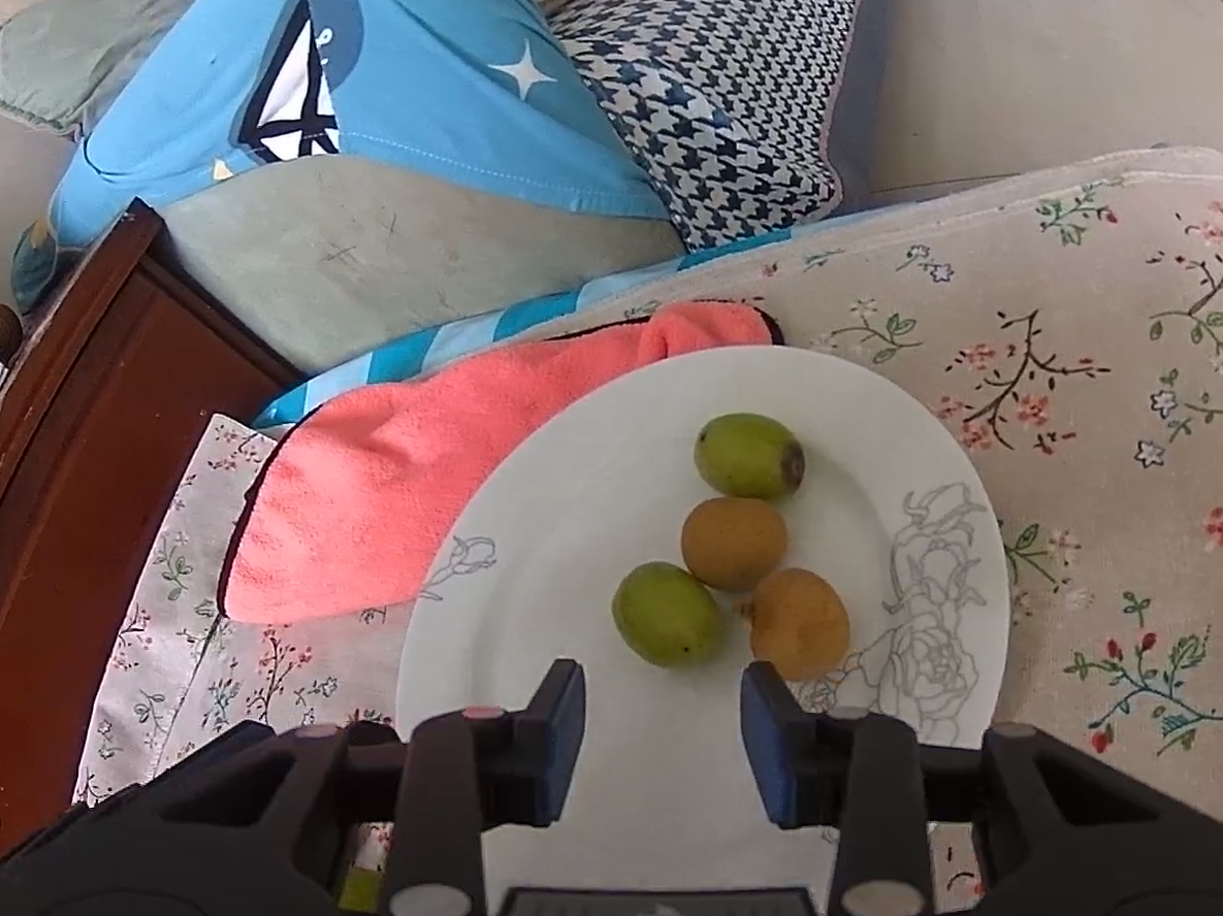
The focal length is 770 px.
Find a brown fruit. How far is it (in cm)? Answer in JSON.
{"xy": [731, 537], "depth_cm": 21.6}
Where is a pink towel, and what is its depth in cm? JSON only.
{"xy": [347, 519], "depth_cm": 32.6}
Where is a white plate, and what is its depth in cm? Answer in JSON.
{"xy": [892, 519], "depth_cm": 21.2}
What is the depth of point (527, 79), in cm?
30.2
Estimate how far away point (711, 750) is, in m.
0.209
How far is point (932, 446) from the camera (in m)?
0.212
